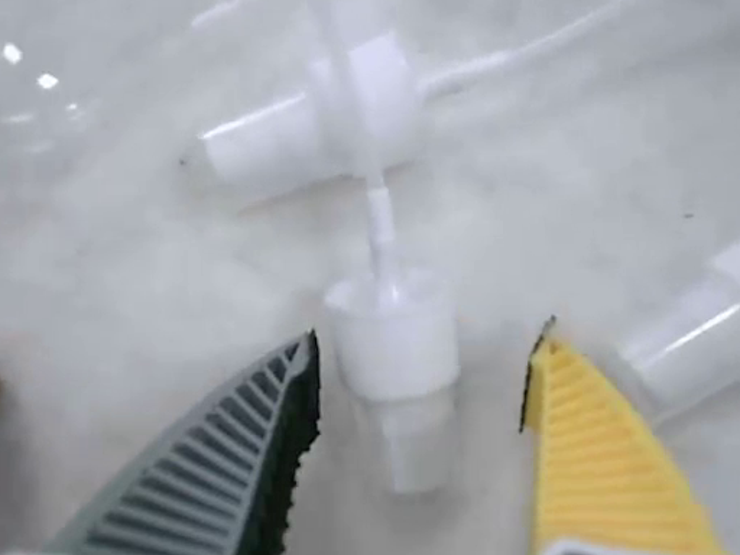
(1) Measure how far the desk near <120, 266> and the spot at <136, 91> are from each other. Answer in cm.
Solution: Roughly 4.1 cm.
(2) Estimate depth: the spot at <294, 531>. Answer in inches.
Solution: That's 5.8 in.
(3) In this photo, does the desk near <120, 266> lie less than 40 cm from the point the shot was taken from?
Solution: yes
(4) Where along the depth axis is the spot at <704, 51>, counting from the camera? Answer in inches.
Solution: I'd estimate 5.6 in.
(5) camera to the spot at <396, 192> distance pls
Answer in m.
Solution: That's 0.146 m.
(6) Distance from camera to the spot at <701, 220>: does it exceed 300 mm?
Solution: no
